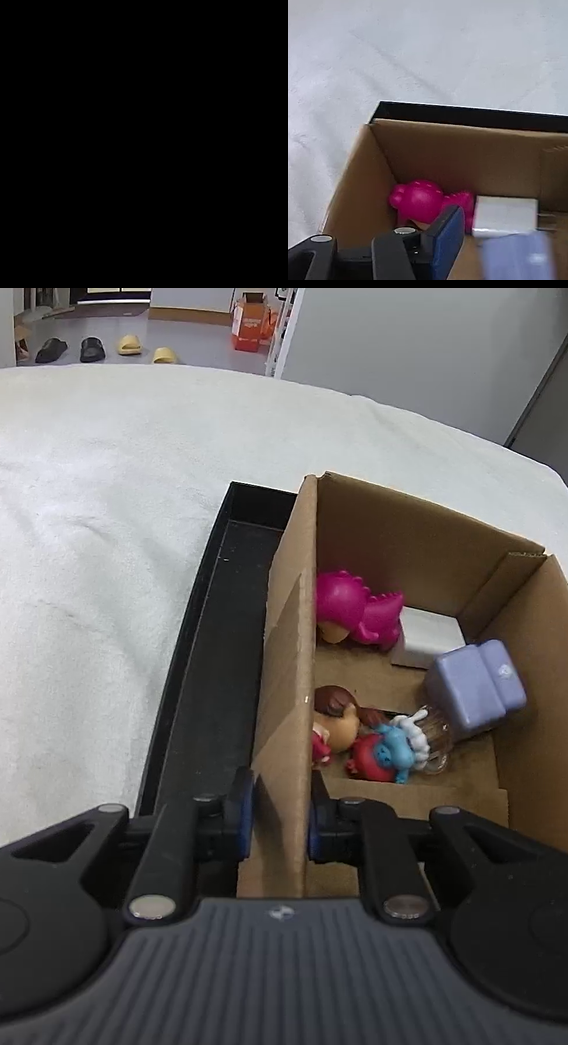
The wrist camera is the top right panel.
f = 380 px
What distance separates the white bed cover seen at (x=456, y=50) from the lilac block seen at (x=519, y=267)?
It's about 29.4 centimeters.

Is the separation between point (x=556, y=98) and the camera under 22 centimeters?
no

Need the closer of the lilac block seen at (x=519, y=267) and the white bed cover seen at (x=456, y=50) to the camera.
The lilac block is closer to the camera.

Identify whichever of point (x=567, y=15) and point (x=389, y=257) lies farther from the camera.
It would be point (x=567, y=15).

